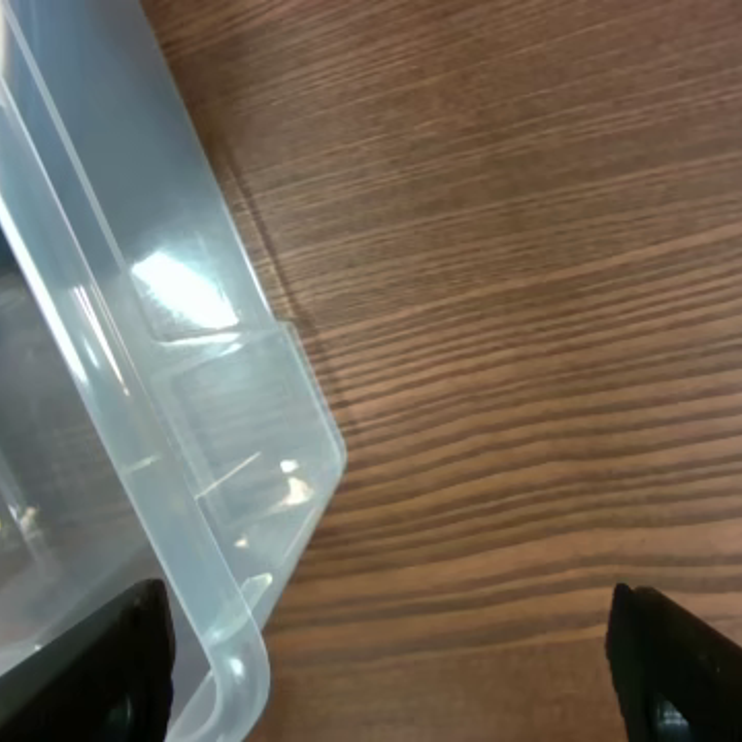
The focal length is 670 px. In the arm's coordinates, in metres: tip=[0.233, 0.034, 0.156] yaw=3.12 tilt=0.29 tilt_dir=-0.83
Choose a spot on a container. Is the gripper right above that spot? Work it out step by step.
Container: at (147, 423)
Spot straight below the gripper: (500, 368)
Gap right in the picture ≈ -0.066 m
Gap up in the picture ≈ 0.012 m, after correcting for the viewing angle (in raw pixels, the point is below the landing spot)
Picture right, in the arm's axes = (cos(yaw), sin(yaw)) = (cos(3.12), sin(3.12)) = (-1.000, 0.022)
Picture up, in the arm's axes = (-sin(yaw), cos(yaw)) = (-0.022, -1.000)
Move = gap right × picture right + gap up × picture up = -0.066 × (-1.000, 0.022) + 0.012 × (-0.022, -1.000) = (0.066, -0.013) m
Target = tip + move = (0.233, 0.034) + (0.066, -0.013) = (0.299, 0.021) m
Distance to move = √(0.066² + (-0.013)²) = 0.067 m
Lined up (within 0.02 m)? 0.067 ≥ 0.02, so no
